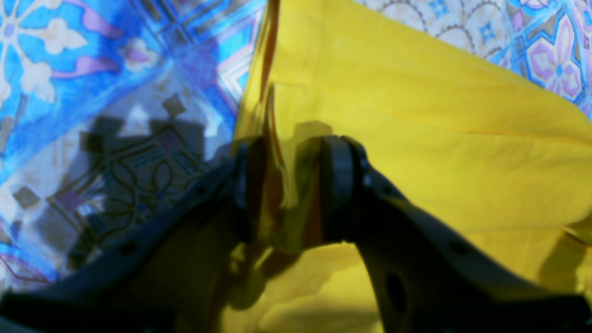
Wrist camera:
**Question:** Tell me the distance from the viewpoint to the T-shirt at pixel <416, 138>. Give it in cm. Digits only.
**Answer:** 13.0

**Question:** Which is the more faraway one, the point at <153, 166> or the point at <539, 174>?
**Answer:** point at <539, 174>

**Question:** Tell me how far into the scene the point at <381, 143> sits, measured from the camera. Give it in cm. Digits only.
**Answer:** 12.7

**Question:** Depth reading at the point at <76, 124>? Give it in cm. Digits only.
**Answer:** 9.8

